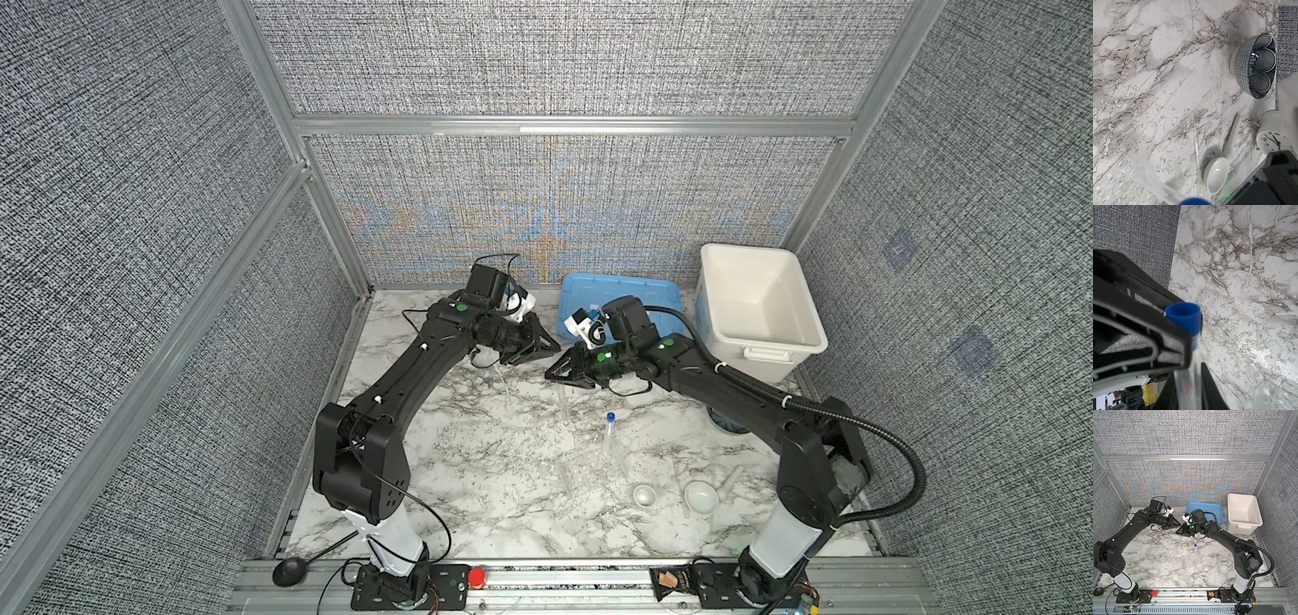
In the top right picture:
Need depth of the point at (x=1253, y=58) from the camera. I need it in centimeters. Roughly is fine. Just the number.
53
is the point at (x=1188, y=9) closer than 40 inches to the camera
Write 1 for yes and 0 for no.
1
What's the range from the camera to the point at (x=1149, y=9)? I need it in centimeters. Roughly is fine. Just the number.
33
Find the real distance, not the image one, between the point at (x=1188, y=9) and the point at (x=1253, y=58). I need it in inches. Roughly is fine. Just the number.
8
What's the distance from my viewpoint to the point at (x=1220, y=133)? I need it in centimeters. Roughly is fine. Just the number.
52
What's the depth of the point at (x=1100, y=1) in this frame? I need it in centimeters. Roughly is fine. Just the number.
28
